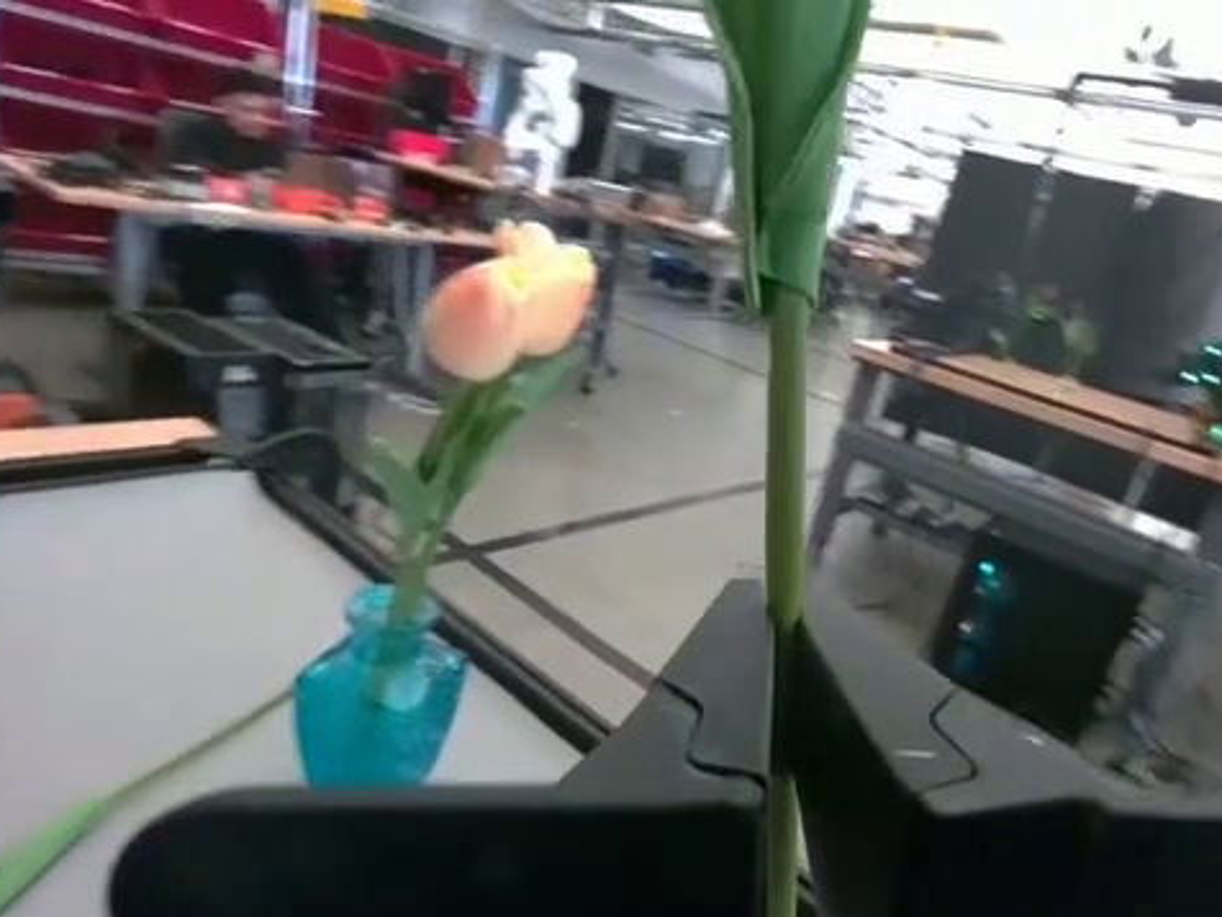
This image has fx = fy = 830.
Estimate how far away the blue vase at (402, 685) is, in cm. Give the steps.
True size ≈ 8.2 cm
Opposite edges: (296, 685), (463, 685)
Apparent size = 463 - 296 = 167 px
Depth = focal length * true size / apparent size = 830 * 8.2 / 167 = 40.8 cm
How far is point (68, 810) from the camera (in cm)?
40.9
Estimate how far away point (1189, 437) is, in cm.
231.8
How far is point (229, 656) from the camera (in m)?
0.544
